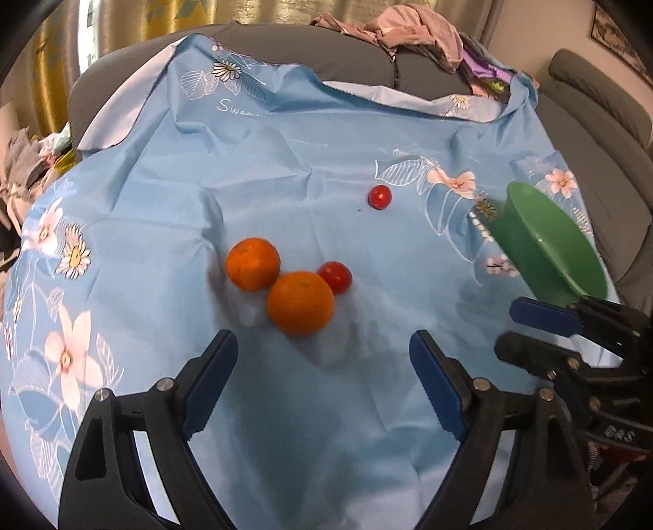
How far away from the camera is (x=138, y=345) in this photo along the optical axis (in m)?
0.139

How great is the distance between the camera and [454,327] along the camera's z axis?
7.69 inches

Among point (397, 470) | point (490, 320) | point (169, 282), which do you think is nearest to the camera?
point (397, 470)

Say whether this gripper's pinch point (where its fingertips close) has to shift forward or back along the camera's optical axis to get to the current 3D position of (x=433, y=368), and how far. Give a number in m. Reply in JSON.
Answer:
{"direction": "back", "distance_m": 0.046}

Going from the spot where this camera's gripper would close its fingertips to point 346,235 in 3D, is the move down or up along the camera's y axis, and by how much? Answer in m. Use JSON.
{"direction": "up", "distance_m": 0.066}

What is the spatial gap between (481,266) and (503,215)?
0.227 ft

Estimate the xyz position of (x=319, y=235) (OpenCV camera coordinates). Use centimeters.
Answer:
(-0.6, -3.0, 23.4)

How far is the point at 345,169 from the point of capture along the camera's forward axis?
0.270m

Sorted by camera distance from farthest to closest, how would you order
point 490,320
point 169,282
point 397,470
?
point 490,320
point 169,282
point 397,470

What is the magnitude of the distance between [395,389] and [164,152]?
1.290 feet

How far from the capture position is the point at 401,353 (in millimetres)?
177

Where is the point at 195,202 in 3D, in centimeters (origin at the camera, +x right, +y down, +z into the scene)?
(-11.4, -5.7, 19.3)

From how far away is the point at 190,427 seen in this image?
62mm

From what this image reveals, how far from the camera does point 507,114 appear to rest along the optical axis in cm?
49.0

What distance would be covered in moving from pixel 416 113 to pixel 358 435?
62.6 centimetres

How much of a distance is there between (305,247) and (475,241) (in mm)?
183

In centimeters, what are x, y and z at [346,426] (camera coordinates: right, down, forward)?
(1.3, 10.3, 13.9)

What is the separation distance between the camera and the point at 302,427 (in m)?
0.134

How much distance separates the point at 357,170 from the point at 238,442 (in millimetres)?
282

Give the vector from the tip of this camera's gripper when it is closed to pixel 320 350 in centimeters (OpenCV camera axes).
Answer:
(-0.4, 2.4, 4.0)

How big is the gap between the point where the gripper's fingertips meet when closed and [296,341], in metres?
0.048

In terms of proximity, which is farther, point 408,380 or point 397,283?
point 397,283

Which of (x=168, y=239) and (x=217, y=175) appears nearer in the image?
(x=168, y=239)

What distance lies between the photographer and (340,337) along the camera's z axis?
0.586ft

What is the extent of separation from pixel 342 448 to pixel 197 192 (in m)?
0.233

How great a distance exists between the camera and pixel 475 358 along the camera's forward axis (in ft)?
0.576
